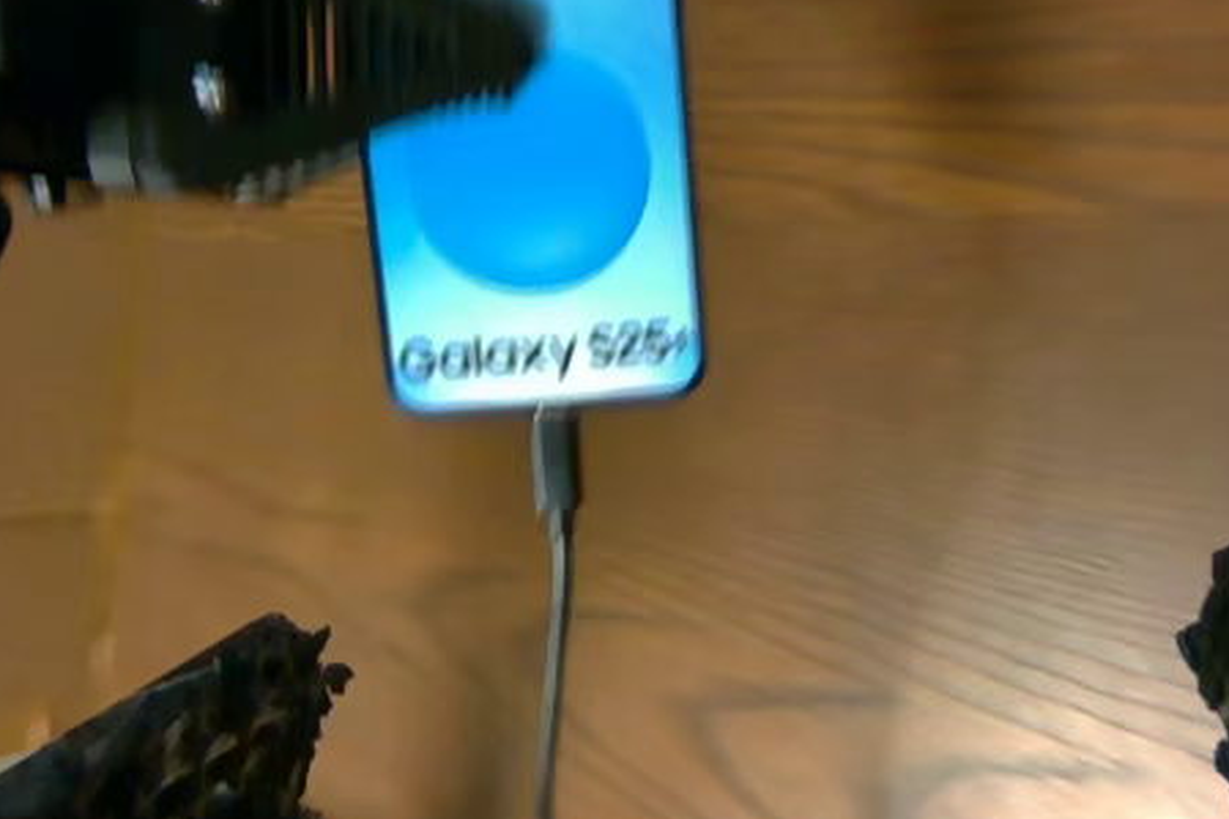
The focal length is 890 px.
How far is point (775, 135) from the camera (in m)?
0.379
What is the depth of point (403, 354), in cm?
20.3
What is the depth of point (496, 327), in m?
0.203
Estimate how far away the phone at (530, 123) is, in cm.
19.5
